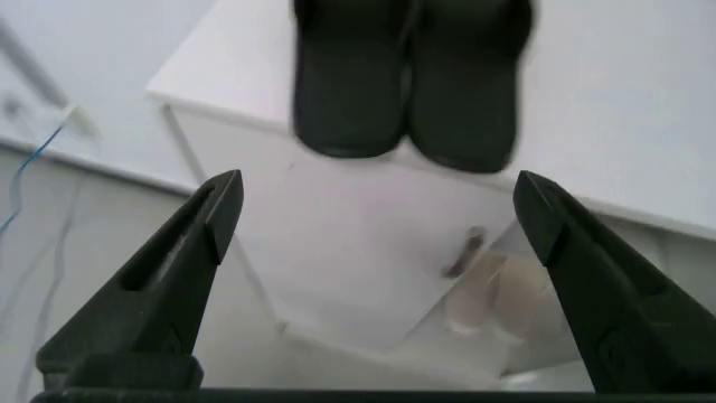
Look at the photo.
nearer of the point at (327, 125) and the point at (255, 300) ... The point at (327, 125).
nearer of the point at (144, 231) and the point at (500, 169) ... The point at (500, 169).
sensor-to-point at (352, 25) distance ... 26.8 cm.
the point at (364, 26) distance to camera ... 26.8 cm.
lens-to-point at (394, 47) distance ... 26.1 cm.
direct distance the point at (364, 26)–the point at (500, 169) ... 14.3 cm.
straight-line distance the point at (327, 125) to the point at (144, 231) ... 87.1 cm.
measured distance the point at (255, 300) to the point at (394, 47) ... 76.9 cm.
